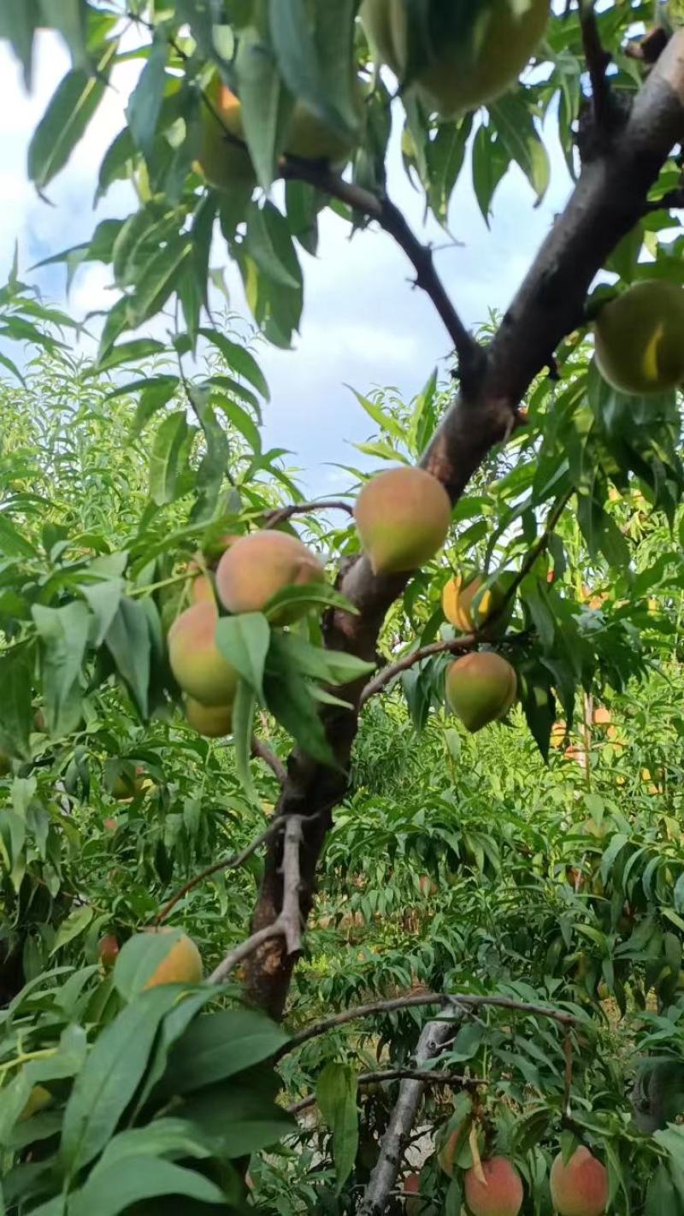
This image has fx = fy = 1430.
Tell me the distance between the green leaf @ column 111, row 1077 and the ripe peach @ column 224, row 140. (in cm) Number only. 55.8
Depth difference? the dry branch @ column 398, row 1075 vs. the peach @ column 403, row 519. (in cm) Number only. 29.9
How far away from the viewer does the green leaf @ column 111, row 1077 sit, in cm? Number only. 82.9
Based on this photo, what's the distance between the peach @ column 403, row 519 and the dry branch @ column 398, row 1075, in cm? Number only. 56.7
Find out if the ripe peach @ column 224, row 140 is farther than 54 centimeters from the camera
(yes/no) yes
Which is the more distant of pixel column 140, row 267 and pixel column 168, row 474? pixel column 168, row 474
Find the real distance, not the image one, between pixel column 142, row 622 and pixel column 140, row 267. (in cm) Number only. 23.4
